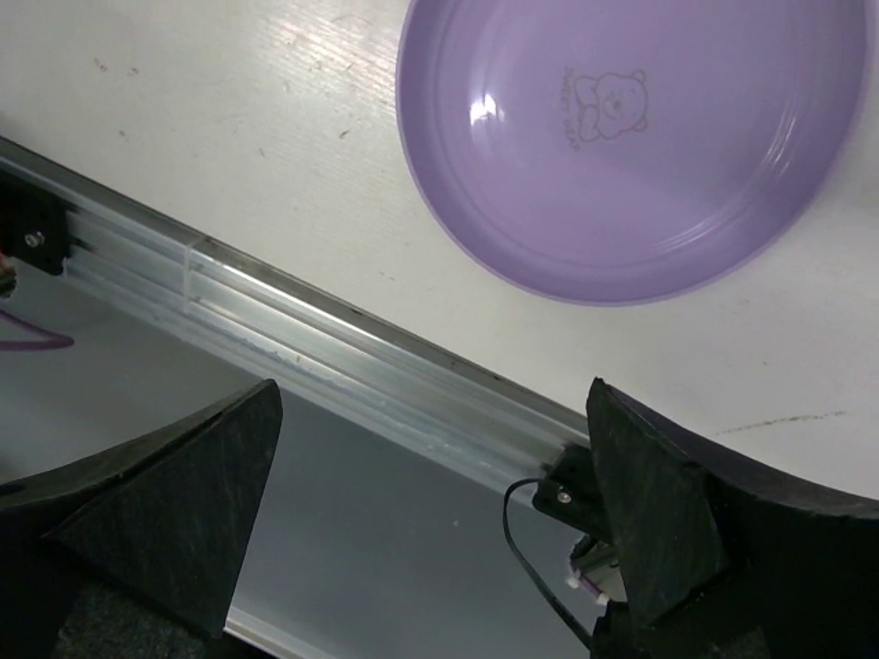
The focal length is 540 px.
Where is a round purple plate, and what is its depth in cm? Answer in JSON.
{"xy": [611, 150], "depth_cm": 26.9}
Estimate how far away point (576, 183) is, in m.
0.28
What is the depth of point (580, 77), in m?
0.26
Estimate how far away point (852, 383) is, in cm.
29.8
